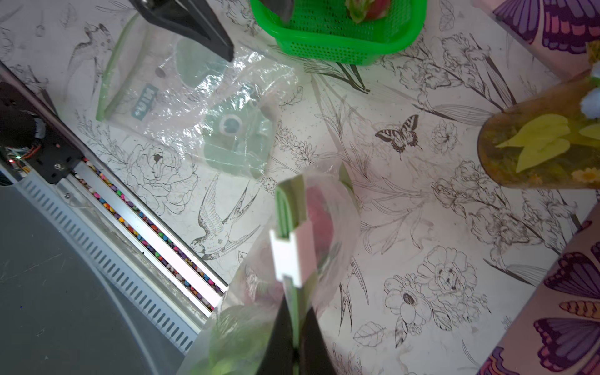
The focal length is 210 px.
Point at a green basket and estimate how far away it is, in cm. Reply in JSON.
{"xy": [340, 43], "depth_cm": 31.3}
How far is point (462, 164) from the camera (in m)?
0.402
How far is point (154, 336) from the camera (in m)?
0.370
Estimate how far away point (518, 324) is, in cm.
39.6
